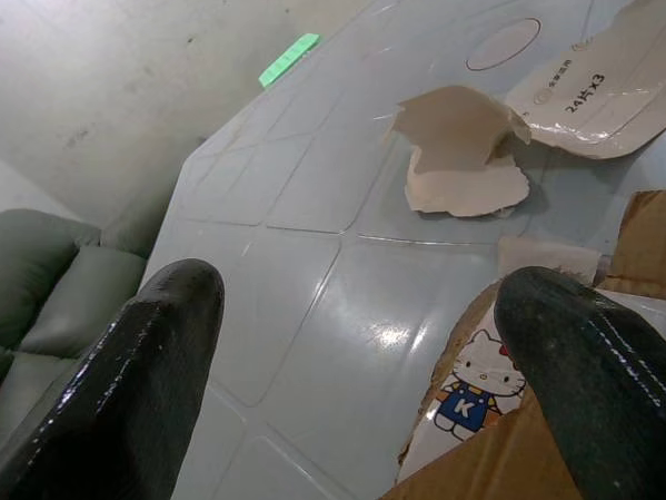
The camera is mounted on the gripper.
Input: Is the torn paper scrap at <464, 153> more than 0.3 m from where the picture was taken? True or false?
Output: False.
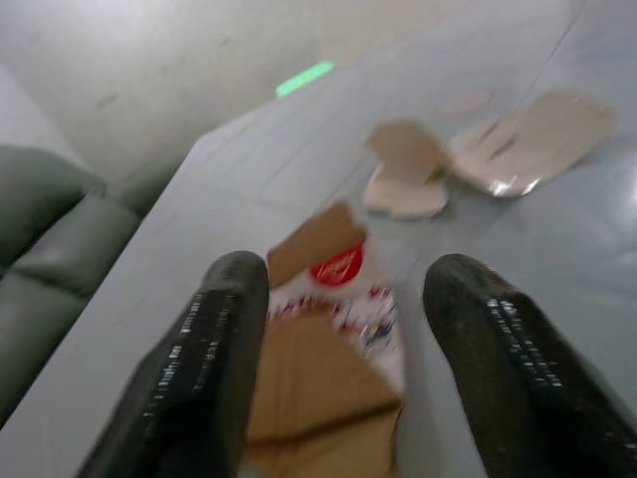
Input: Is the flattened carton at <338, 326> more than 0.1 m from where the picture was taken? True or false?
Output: True.
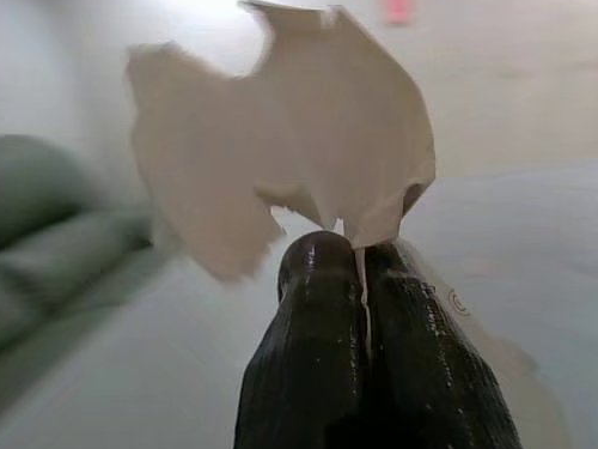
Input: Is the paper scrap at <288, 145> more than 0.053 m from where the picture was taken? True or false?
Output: True.
